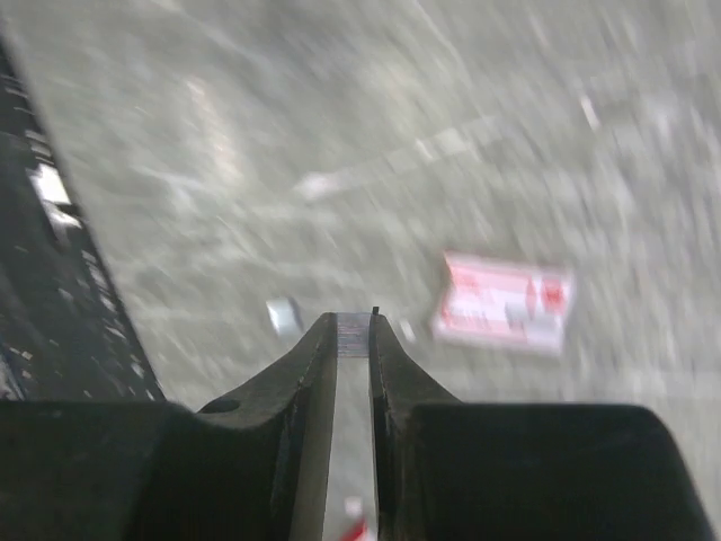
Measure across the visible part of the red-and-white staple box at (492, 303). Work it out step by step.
True size ≈ 6.4 cm
Edge pixels: (443, 295), (568, 316)
Size in pixels = √((568 - 443)² + (316 - 295)²) = 127 px
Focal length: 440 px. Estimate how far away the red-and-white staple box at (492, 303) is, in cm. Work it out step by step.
Depth = focal length × true size / size in pixels = 440 × 6.4 / 127 = 22.2 cm
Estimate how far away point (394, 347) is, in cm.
10.9
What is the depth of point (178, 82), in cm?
21.0
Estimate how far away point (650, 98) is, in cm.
21.8
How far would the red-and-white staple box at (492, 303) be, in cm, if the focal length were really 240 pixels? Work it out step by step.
Depth = focal length × true size / size in pixels = 240 × 6.4 / 127 = 12.1 cm
